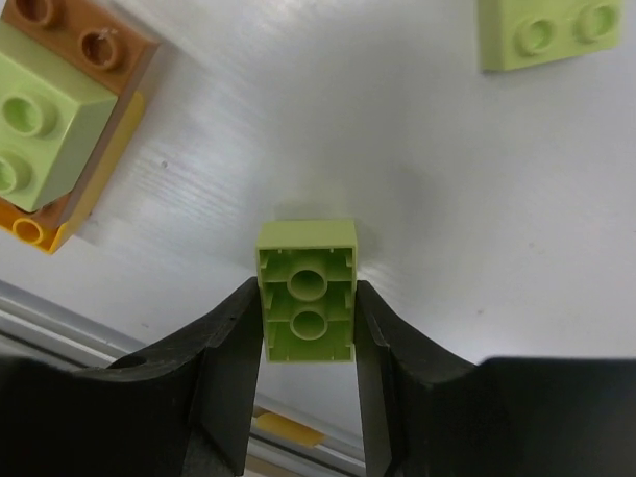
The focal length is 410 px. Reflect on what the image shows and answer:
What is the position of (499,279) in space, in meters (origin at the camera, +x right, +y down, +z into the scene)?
(0.072, 0.016, 0.161)

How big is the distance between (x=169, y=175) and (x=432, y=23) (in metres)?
0.100

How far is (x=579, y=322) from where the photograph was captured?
0.559ft

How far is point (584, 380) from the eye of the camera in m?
0.033

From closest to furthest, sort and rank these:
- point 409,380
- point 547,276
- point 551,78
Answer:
point 409,380, point 551,78, point 547,276

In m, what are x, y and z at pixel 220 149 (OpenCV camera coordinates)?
(-0.033, -0.030, 0.140)

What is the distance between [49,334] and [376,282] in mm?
137

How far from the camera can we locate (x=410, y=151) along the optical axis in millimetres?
140

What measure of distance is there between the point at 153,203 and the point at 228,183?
29 mm

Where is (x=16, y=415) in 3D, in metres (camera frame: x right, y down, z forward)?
(-0.026, 0.015, 0.035)

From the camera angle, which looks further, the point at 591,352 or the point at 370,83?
the point at 591,352

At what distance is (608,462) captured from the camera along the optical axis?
0.029m

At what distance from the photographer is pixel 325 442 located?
0.201 meters

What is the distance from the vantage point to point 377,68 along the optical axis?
0.129m

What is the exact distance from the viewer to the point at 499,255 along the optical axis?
0.157 metres

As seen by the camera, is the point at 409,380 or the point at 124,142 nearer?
the point at 409,380

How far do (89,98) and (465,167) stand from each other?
115 millimetres

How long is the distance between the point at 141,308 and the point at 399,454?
0.132 metres

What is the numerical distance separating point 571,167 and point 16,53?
0.165 metres

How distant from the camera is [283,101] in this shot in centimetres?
13.3

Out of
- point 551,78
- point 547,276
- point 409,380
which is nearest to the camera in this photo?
point 409,380

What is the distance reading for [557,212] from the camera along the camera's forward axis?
0.150 metres

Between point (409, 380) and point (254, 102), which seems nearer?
point (409, 380)
